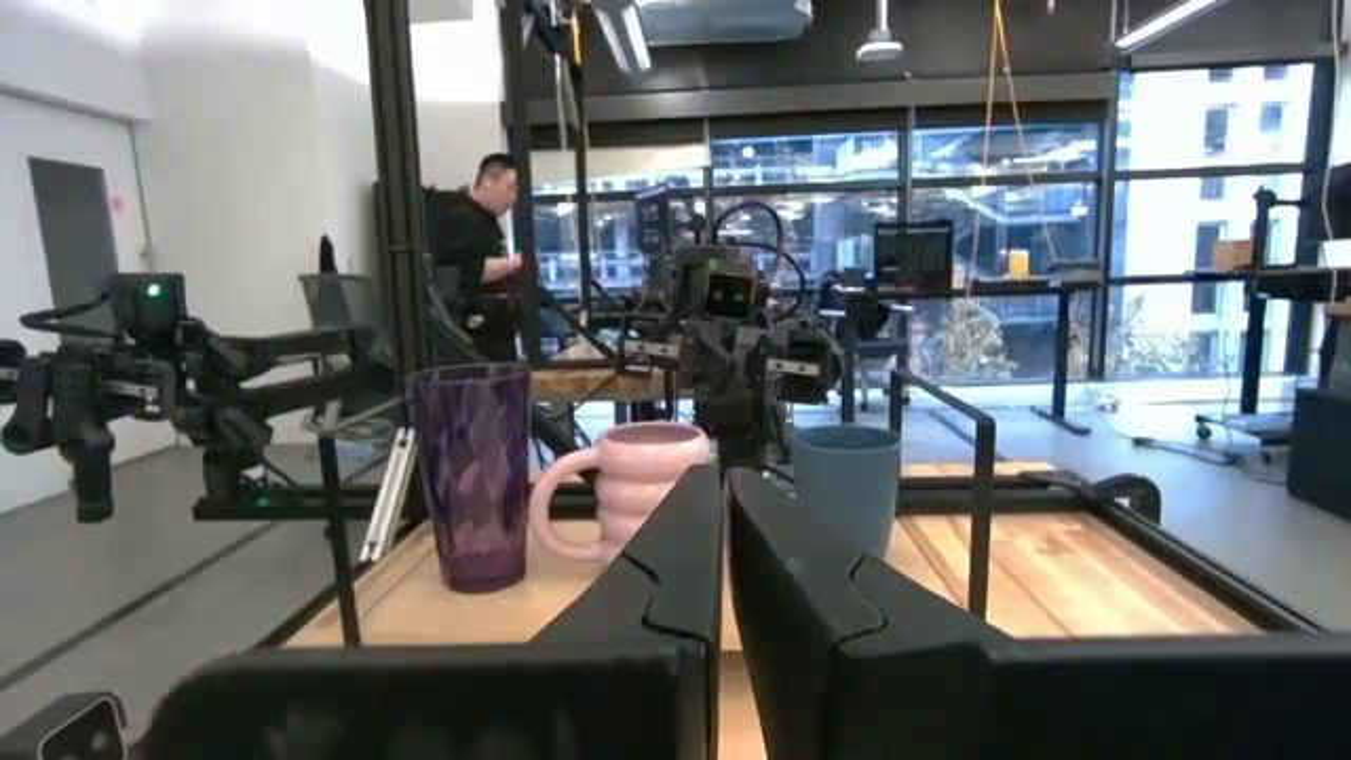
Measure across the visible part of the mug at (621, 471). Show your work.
True size: about 13.0 cm
Opposite edges: (546, 548), (669, 423)
Size in the image = sqrt((669 - 546)^2 + (548 - 423)^2) = 175 px
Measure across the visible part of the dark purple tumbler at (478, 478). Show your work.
True size: about 7.3 cm
Opposite edges: (423, 478), (526, 478)
Size in the image = 526 - 423 = 103 px
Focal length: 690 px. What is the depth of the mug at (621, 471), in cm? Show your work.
Distance from the camera = focal length * true size / size in the image = 690 * 13.0 / 175 = 51.3 cm
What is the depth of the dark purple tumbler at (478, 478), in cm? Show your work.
Distance from the camera = focal length * true size / size in the image = 690 * 7.3 / 103 = 48.9 cm
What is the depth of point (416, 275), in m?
0.731
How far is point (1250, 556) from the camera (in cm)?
243.6
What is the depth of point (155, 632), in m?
2.254
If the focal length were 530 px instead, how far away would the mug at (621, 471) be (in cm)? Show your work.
Distance from the camera = focal length * true size / size in the image = 530 * 13.0 / 175 = 39.4 cm
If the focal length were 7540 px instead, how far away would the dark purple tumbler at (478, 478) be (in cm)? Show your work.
Distance from the camera = focal length * true size / size in the image = 7540 * 7.3 / 103 = 534.4 cm
